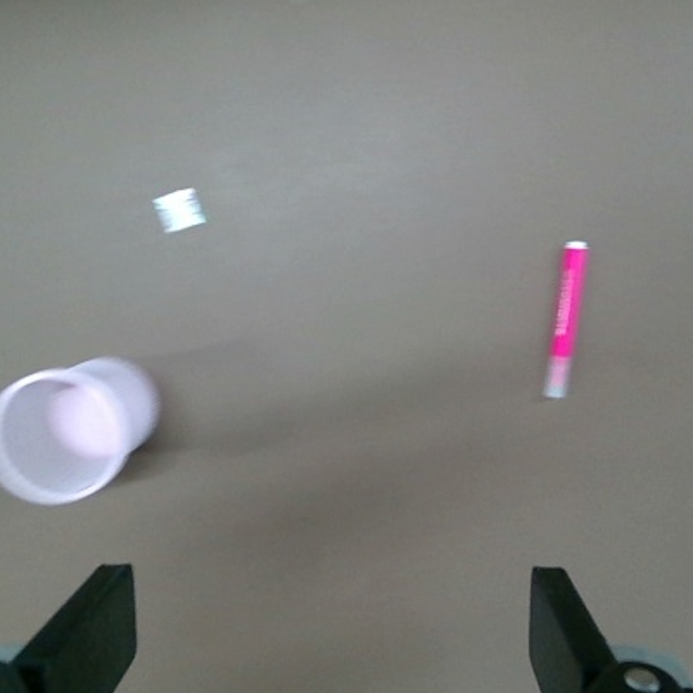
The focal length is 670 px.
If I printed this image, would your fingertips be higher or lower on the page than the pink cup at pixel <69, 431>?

Lower

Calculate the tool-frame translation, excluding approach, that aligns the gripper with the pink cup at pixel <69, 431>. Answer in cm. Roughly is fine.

Left by 23 centimeters, down by 5 centimeters

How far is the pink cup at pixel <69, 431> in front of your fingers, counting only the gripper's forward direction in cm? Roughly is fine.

36 centimeters

